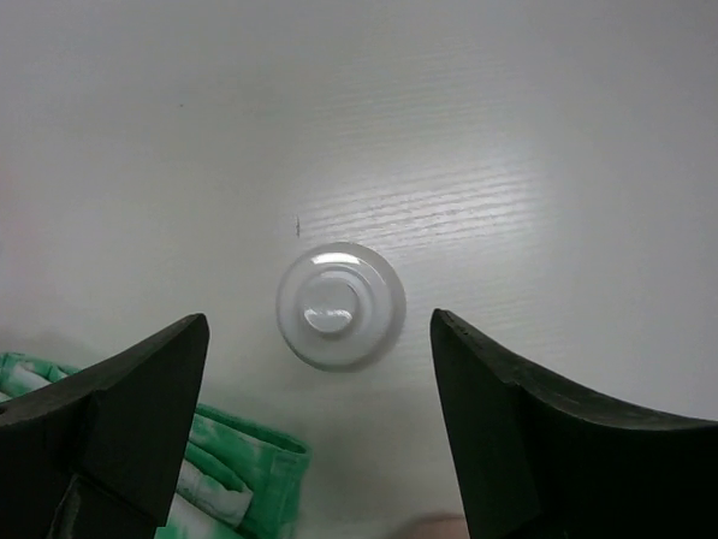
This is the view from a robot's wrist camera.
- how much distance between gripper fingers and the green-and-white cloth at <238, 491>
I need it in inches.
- 5.3 inches.
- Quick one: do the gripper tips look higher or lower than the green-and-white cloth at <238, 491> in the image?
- Higher.
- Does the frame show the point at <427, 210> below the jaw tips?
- No.
